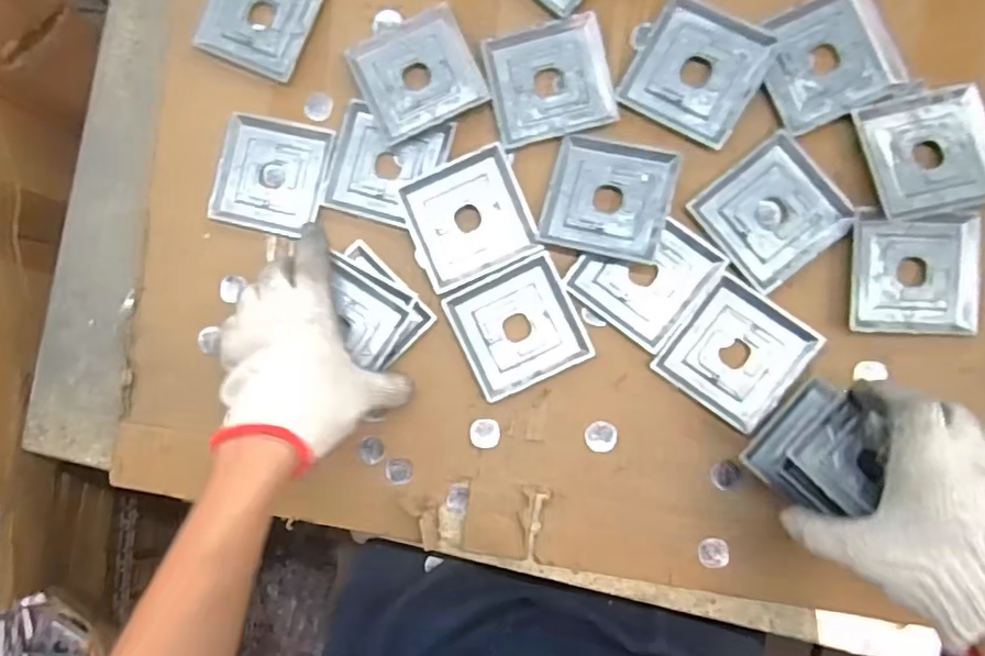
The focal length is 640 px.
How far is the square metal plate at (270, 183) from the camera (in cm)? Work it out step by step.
Opposite edges: (283, 121), (257, 231)
Physical size: about 9.3 cm
Size in the image = sqrt((283 - 257)^2 + (231 - 121)^2) = 113 px
Depth = focal length * physical size / size in the image = 640 * 9.3 / 113 = 52.7 cm
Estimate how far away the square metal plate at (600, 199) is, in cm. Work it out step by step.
Opposite edges: (548, 186), (669, 212)
Physical size: about 9.5 cm
Size in the image = sqrt((669 - 548)^2 + (212 - 186)^2) = 124 px
Depth = focal length * physical size / size in the image = 640 * 9.5 / 124 = 49.0 cm
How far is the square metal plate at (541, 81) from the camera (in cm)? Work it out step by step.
Opposite edges: (491, 99), (610, 69)
Physical size: about 9.6 cm
Size in the image = sqrt((610 - 491)^2 + (99 - 69)^2) = 123 px
Depth = focal length * physical size / size in the image = 640 * 9.6 / 123 = 50.0 cm
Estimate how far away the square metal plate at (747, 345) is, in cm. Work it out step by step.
Opposite edges: (687, 319), (786, 393)
Physical size: about 9.4 cm
Size in the image = sqrt((786 - 687)^2 + (393 - 319)^2) = 124 px
Depth = focal length * physical size / size in the image = 640 * 9.4 / 124 = 48.5 cm
